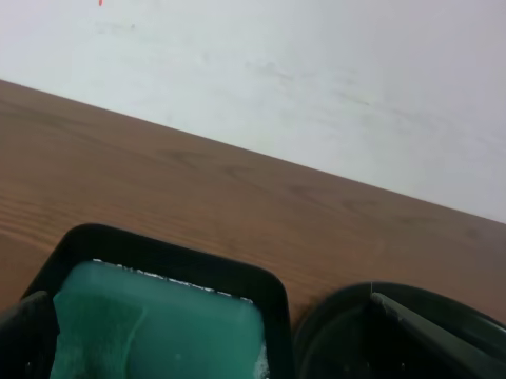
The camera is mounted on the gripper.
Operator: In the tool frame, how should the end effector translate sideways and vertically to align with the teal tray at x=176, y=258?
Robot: 2.9 cm left, 12.0 cm down.
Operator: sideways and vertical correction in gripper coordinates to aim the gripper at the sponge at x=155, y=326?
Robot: 4.1 cm left, 14.2 cm down.
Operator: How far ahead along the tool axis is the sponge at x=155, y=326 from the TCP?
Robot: 12.2 cm.
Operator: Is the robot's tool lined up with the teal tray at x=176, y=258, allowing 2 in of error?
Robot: No.
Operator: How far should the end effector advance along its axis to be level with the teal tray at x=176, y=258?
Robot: 18.0 cm.
